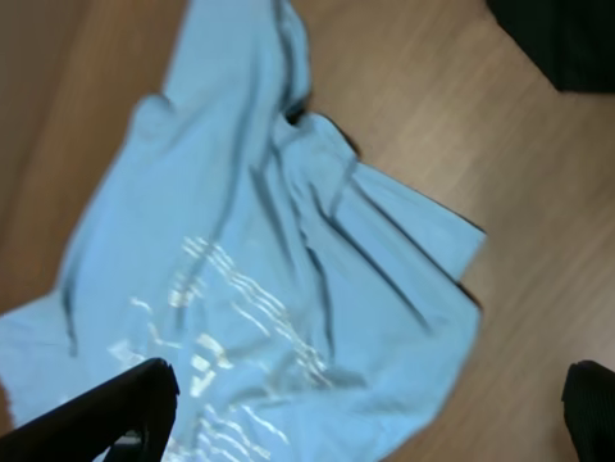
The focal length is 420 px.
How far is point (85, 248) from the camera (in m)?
0.50
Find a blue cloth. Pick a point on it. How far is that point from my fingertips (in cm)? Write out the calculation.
Where the fingertips would meet: pixel (368, 382), depth ≈ 9.5 cm
Blue cloth: pixel (263, 265), depth ≈ 42.9 cm
Forward = object depth − fingertip depth = 42.9 − 9.5 = 33.4 cm
Right of the fingertips ≈ -10.9 cm
Down from the fingertips ≈ 0.2 cm
Straight-line distance = √(forward² + right² + down²) = √(33.4² + (-10.9)² + 0.2²) = 35.1 cm
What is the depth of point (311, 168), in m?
0.40
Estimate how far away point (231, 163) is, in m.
0.42
